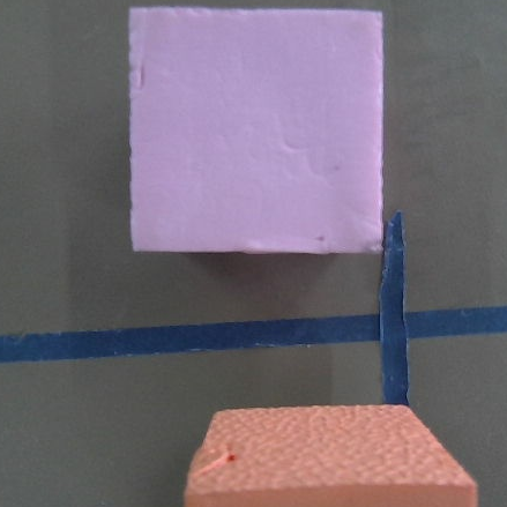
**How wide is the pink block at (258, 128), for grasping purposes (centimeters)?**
6.1 centimeters.

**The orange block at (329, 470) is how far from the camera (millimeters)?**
113 millimeters.

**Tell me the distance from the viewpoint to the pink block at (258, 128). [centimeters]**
12.9 centimeters.

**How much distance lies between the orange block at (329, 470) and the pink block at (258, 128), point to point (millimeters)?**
79 millimeters.

